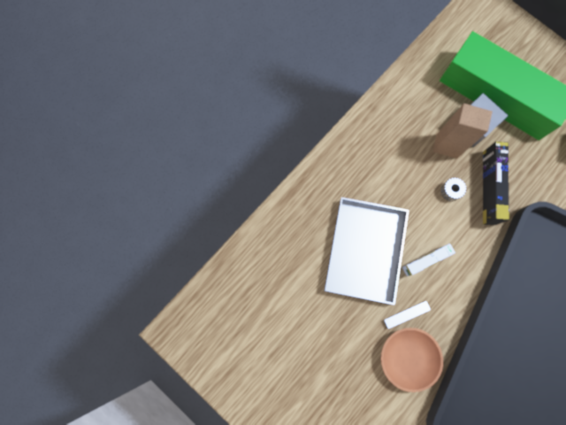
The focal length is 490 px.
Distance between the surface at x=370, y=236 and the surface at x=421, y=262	8 centimetres
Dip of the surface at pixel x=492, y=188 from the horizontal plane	88°
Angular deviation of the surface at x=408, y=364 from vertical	90°
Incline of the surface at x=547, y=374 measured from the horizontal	0°
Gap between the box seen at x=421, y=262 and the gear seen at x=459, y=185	7 centimetres
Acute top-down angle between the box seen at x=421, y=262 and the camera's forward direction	64°
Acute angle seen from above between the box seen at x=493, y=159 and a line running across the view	85°
